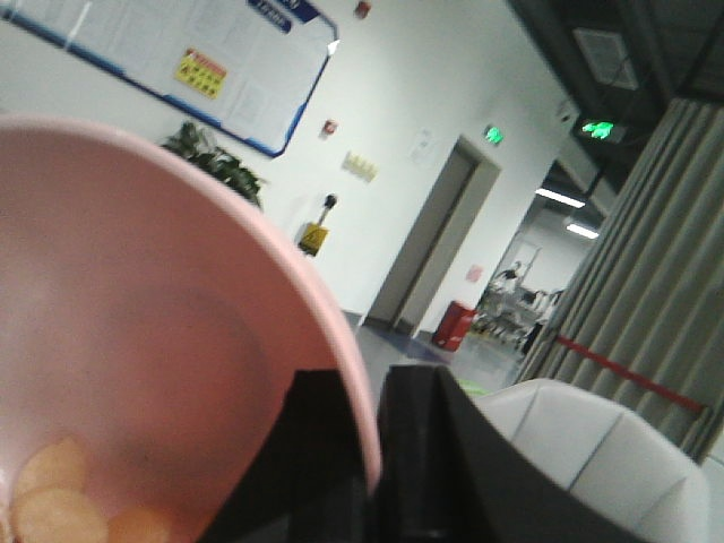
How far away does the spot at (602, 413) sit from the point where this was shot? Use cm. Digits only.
108.6
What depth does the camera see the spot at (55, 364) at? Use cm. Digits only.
14.9
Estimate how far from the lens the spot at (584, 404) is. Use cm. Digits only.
109.7
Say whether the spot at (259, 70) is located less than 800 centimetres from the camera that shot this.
yes
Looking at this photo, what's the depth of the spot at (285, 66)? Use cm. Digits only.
370.3
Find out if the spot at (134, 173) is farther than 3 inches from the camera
yes
